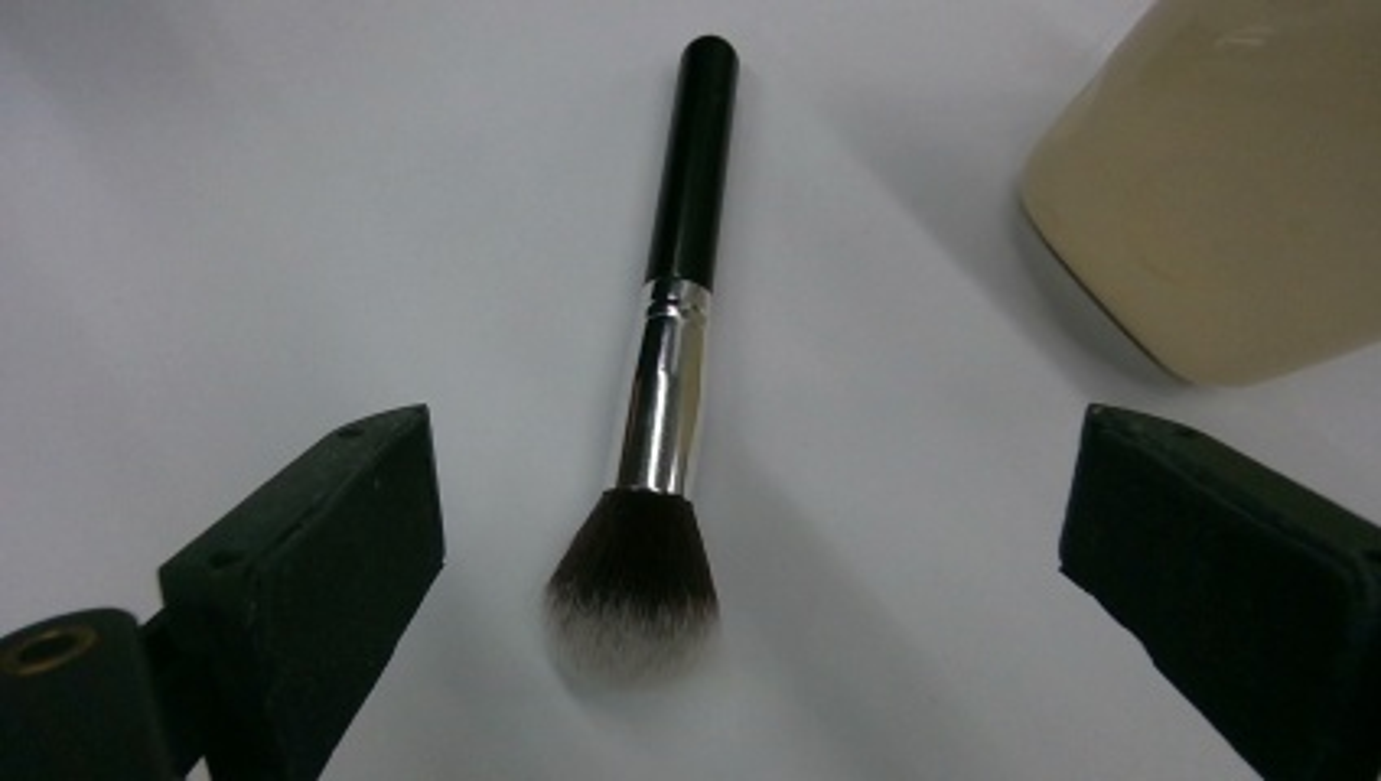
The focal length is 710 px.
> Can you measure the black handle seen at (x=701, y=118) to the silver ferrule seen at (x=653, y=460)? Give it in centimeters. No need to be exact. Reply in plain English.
As the crow flies, the black handle seen at (x=701, y=118) to the silver ferrule seen at (x=653, y=460) is 9 centimeters.
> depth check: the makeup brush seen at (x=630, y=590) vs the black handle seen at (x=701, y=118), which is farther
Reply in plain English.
Between the makeup brush seen at (x=630, y=590) and the black handle seen at (x=701, y=118), the more distant from the lens is the black handle.
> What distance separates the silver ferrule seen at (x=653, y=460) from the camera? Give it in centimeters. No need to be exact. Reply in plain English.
From where the picture was taken, the silver ferrule seen at (x=653, y=460) is about 15 centimeters away.
